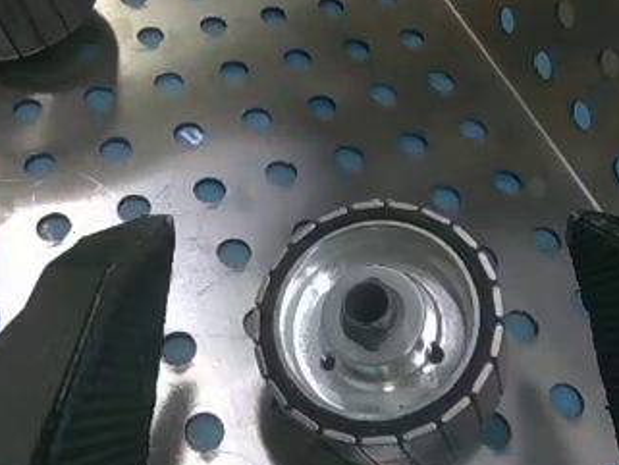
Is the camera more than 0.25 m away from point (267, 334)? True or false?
false
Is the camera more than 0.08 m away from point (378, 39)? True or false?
true
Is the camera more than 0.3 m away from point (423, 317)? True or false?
false
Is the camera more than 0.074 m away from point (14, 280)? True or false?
true
